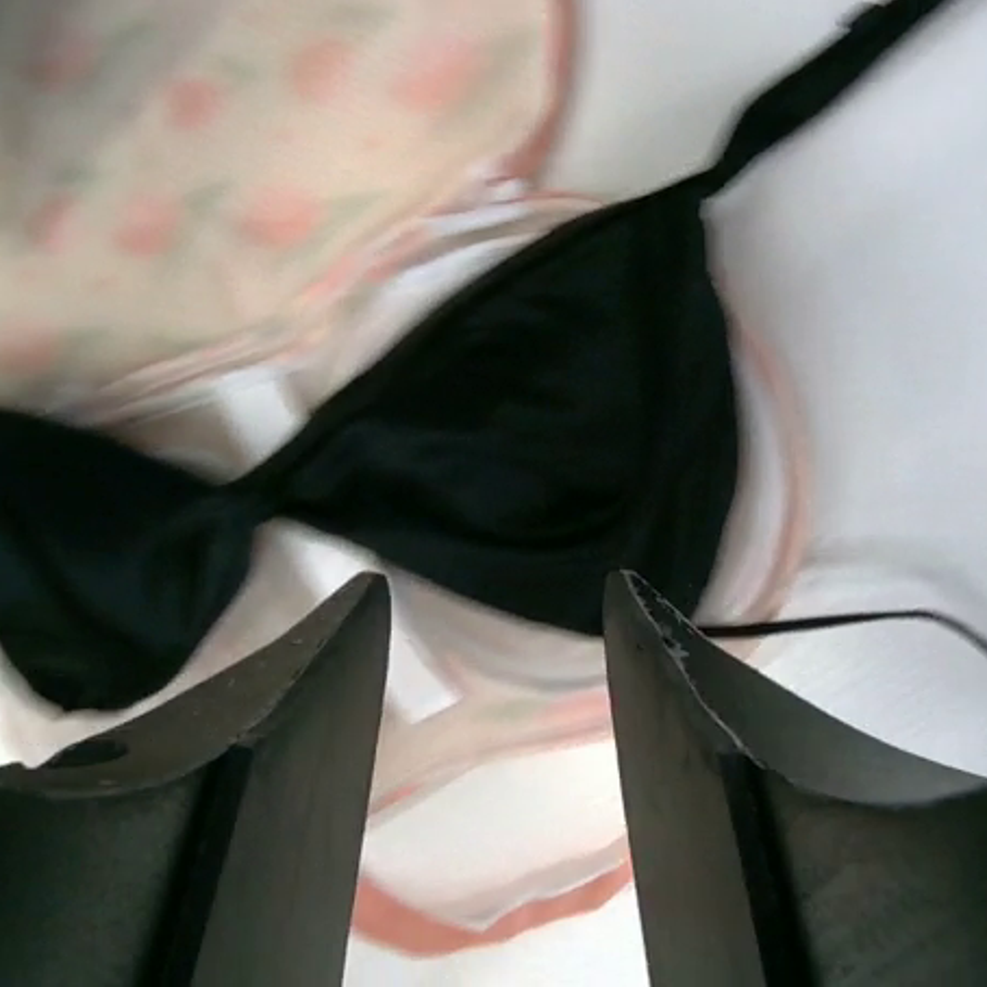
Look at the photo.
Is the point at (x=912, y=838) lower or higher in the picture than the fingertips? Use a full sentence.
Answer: The point at (x=912, y=838) is lower in the picture.
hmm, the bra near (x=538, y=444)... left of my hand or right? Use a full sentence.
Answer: In the photo, the bra near (x=538, y=444) is found to the right of the gripper.
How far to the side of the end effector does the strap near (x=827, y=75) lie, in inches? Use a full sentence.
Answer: To be in line with the strap near (x=827, y=75), the fingertips should slide 3.8 inches right.
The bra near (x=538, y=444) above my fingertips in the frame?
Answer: Yes.
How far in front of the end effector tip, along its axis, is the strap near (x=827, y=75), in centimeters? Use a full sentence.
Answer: The remaining forward travel before the fingers are even with the strap near (x=827, y=75) is 17.3 centimeters.
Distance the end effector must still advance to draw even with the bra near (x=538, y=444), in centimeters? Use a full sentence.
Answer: The remaining forward travel before the fingers are even with the bra near (x=538, y=444) is 8.0 centimeters.
